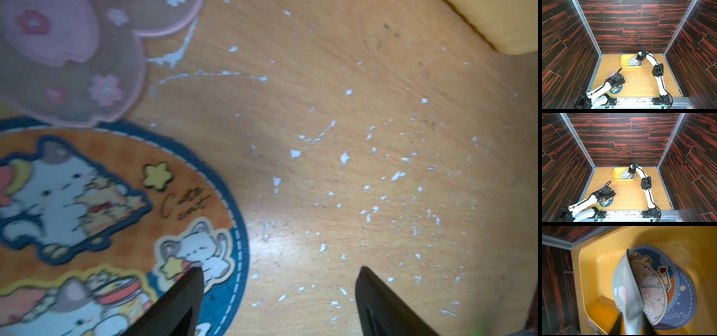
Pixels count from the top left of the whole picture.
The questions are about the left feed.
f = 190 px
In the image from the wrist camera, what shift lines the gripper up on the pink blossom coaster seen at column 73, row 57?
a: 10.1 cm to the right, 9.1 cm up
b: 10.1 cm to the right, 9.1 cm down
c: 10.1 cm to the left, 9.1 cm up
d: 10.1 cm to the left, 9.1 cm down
c
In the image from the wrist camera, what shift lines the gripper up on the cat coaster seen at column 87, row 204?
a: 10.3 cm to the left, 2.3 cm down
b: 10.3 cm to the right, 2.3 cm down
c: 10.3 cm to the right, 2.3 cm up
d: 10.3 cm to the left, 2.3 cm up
d
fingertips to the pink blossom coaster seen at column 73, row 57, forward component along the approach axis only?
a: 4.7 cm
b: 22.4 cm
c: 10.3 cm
a
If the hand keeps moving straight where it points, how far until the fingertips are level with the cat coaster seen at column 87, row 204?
2.3 cm
